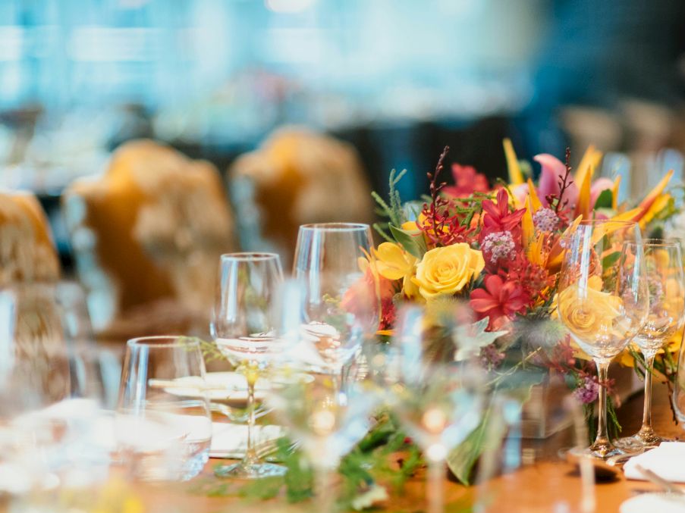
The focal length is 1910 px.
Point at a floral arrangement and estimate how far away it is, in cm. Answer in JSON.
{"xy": [501, 254], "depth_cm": 186.2}
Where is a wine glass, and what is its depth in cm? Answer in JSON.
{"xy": [436, 398], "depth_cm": 151.4}
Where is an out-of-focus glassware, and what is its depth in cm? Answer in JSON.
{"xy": [315, 418], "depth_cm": 151.8}
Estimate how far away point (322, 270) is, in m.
1.791
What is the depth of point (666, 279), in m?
1.870
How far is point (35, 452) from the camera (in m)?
1.444
